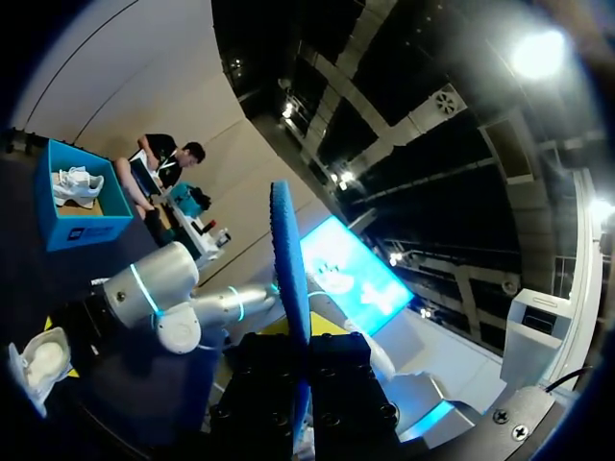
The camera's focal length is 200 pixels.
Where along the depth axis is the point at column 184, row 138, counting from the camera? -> Roughly 1.988 m from the viewpoint.
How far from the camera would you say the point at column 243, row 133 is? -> Looks like 2.361 m.
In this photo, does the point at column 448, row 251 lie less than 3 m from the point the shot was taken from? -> nope
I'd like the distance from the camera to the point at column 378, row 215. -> About 6.217 m from the camera.
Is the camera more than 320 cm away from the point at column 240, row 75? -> yep
